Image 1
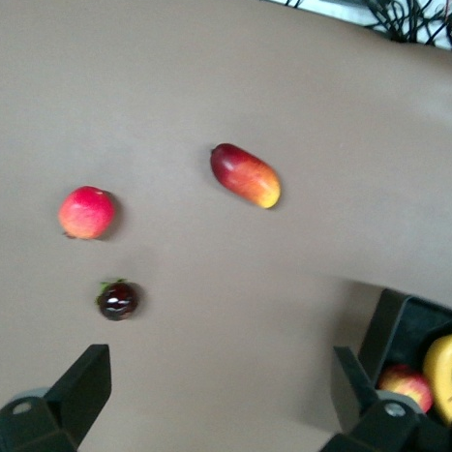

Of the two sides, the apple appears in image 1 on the left.
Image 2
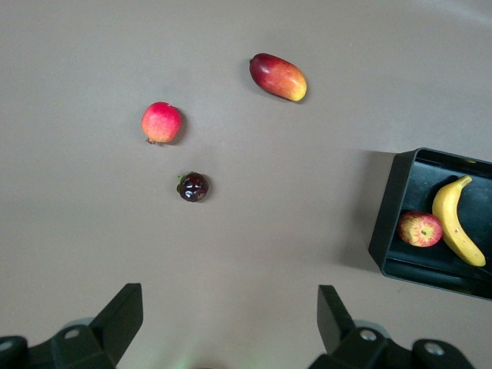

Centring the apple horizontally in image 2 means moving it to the left.
